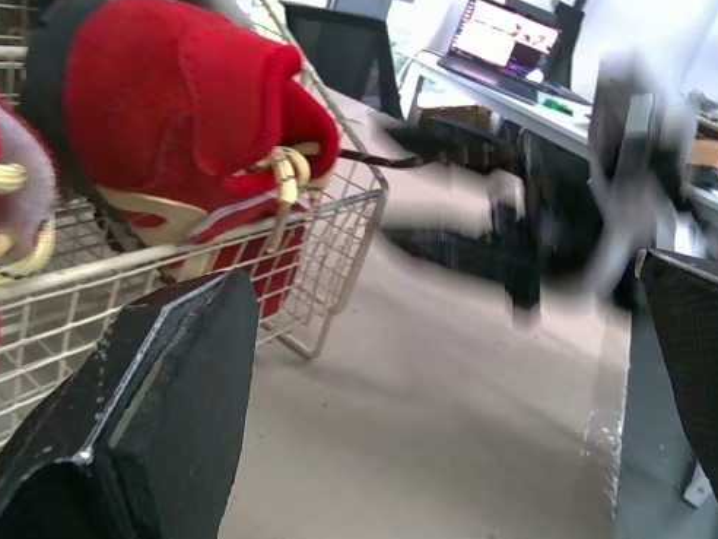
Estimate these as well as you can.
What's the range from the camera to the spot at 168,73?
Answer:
Around 18.0 centimeters.
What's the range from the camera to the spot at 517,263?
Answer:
Around 26.6 centimeters.
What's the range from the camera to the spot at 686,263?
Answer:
Around 8.5 centimeters.
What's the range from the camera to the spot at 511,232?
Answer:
Around 26.6 centimeters.
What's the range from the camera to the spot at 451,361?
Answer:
Around 34.5 centimeters.
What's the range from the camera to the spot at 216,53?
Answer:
Around 18.0 centimeters.
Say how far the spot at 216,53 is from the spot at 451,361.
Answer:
Around 22.8 centimeters.
